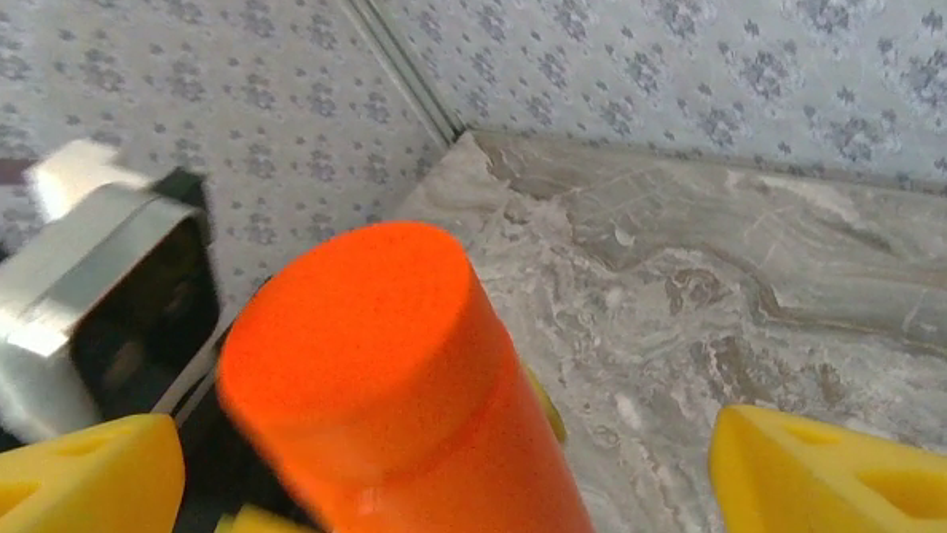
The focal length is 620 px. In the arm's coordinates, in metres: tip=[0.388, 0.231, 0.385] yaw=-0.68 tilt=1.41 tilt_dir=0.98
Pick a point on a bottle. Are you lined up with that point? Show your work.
Bottle: at (405, 396)
Spot straight below the gripper: (446, 440)
Offset right in the image ≈ -0.002 m
Offset up in the image ≈ 0.004 m
Image right, in the arm's axes = (cos(yaw), sin(yaw)) = (cos(-0.68), sin(-0.68)) = (0.778, -0.629)
Image up, in the arm's axes = (-sin(yaw), cos(yaw)) = (0.629, 0.778)
Move = offset right * image right + offset up * image up = -0.002 * (0.778, -0.629) + 0.004 * (0.629, 0.778) = (0.001, 0.004) m
Target = tip + move = (0.388, 0.231) + (0.001, 0.004) = (0.389, 0.235) m
Length of the move = sqrt(0.001^2 + 0.004^2) = 0.004 m
Lined up (within 0.02 m)? 0.004 < 0.02, so yes
